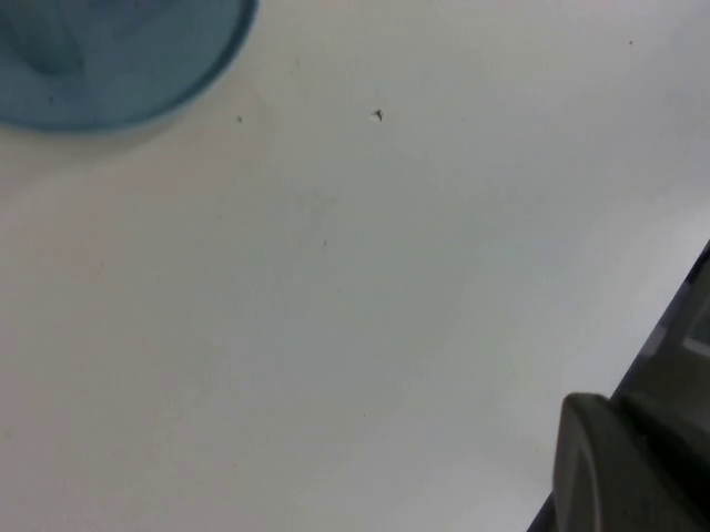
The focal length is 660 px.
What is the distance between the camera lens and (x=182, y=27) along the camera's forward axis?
337 millimetres

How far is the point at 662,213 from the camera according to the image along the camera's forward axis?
403 mm

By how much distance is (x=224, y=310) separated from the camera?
333 mm

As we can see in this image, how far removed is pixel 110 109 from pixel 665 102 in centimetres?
32.1

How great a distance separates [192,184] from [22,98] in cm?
8.6

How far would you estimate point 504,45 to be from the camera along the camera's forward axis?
386mm

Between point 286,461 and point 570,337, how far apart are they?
0.570 feet

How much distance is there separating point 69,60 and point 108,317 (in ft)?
0.411

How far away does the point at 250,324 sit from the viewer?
0.336 meters

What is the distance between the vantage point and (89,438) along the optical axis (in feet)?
1.025

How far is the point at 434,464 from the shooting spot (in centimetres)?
35.4

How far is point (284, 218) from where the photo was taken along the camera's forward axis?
0.345 metres

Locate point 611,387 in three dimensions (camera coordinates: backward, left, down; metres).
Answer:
(-0.384, -0.147, 0.068)

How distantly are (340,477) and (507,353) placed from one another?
4.48 inches

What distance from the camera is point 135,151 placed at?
1.080 feet

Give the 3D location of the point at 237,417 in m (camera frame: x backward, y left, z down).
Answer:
(-0.330, 0.059, 0.074)

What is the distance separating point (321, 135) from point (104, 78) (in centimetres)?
10.9

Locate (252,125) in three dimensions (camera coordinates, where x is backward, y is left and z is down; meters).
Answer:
(-0.345, 0.054, -0.074)
